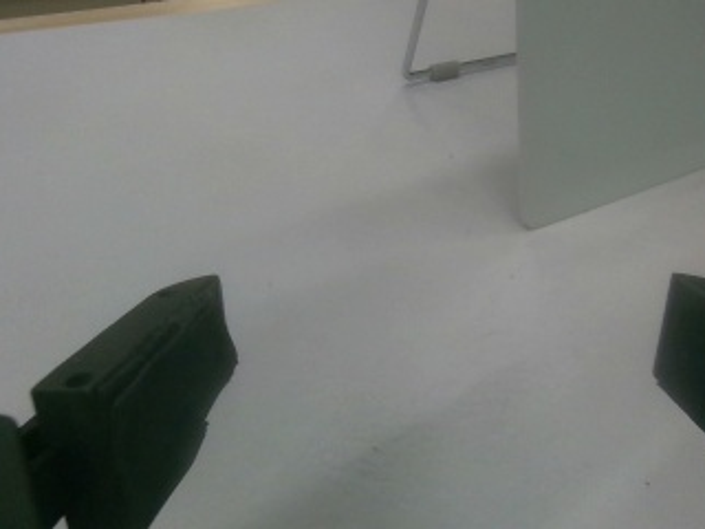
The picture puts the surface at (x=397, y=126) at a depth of 10.8 in.
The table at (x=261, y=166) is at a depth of 9.8 in.
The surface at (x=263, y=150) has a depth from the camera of 10.2 in.
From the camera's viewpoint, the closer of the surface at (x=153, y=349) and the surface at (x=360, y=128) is the surface at (x=153, y=349).
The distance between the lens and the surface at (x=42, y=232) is 8.6 in.
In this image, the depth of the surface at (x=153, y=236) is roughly 8.5 in.
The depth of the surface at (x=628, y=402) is 5.9 in.
